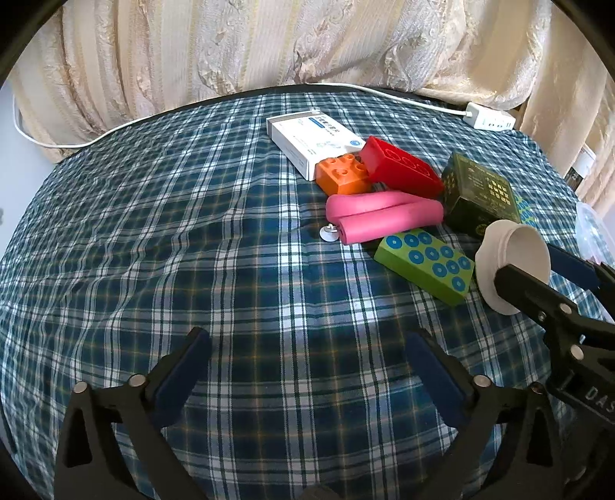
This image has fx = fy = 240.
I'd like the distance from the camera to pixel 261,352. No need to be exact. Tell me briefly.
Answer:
Its depth is about 11 cm.
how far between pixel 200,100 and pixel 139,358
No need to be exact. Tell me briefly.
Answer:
~44 cm
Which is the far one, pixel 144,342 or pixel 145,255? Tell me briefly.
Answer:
Pixel 145,255 is more distant.
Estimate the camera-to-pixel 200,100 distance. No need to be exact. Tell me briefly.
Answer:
It's roughly 34 cm from the lens.
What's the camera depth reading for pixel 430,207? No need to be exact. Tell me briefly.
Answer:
It's 13 cm away.
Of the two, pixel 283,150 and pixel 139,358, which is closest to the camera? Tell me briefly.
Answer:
That would be pixel 139,358.
